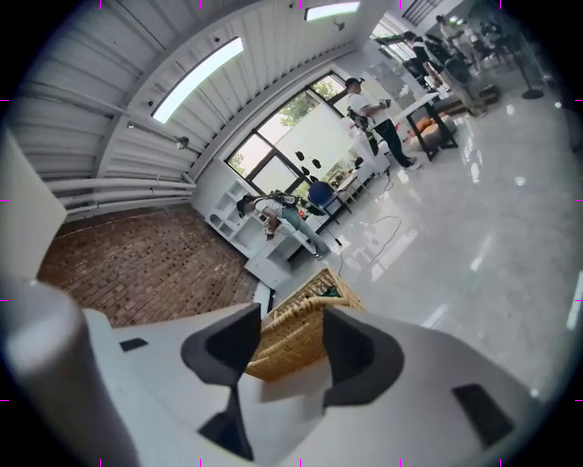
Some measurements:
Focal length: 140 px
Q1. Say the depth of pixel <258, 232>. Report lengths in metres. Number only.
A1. 2.67

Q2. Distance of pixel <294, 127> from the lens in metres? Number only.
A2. 2.56

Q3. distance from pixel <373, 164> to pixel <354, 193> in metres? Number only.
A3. 0.73

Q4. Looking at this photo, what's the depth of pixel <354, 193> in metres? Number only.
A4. 2.65

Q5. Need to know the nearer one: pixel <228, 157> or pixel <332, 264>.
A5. pixel <332, 264>

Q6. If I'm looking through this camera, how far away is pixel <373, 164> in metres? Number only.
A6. 2.40

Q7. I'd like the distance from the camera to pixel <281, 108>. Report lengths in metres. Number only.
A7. 2.40

